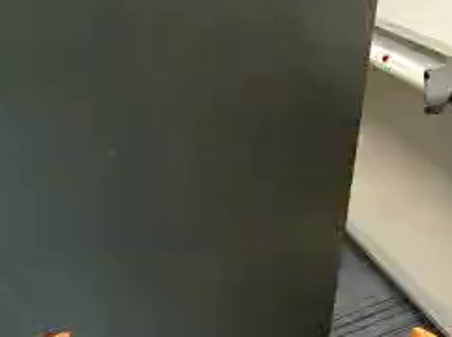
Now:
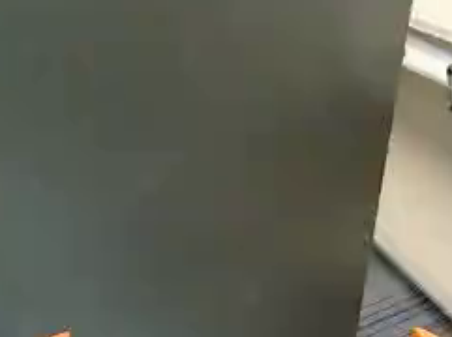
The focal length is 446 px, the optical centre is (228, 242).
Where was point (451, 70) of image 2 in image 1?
[427, 74]
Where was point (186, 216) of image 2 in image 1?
[150, 196]
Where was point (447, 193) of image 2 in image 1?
[425, 195]
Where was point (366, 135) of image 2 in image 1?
[333, 131]
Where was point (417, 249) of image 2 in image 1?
[396, 249]
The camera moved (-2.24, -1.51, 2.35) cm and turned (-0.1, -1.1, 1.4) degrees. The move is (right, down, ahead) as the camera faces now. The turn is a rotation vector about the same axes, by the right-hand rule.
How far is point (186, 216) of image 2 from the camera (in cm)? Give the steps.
Match in image 1: (150, 196)
Lens distortion: small
Corrected for the turn = (150, 196) rotated by (0.1, 1.1, -1.4) degrees = (158, 197)
Disparity in x = 158 - 186 = -28 px
Pixels from centre = 158 - 228 = -70 px
Depth = (focal length * move right - pixels from centre * move ahead) / disparity = (446 * (-2.24) - (-70) * 2.35) / (-28) = (-999.04 - (-164.5)) / (-28) = -834.54 / (-28) = 29.8 cm
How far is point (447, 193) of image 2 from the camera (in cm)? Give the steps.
Match in image 1: (425, 195)
Lens distortion: small
Corrected for the turn = (425, 195) rotated by (0.1, 1.1, -1.4) degrees = (434, 189)
Disparity in x = 434 - 447 = -13 px
Pixels from centre = 434 - 228 = 206 px
Depth = (focal length * move right - pixels from centre * move ahead) / disparity = (446 * (-2.24) - 206 * 2.35) / (-13) = (-999.04 - 484.1) / (-13) = -1483.14 / (-13) = 114.1 cm
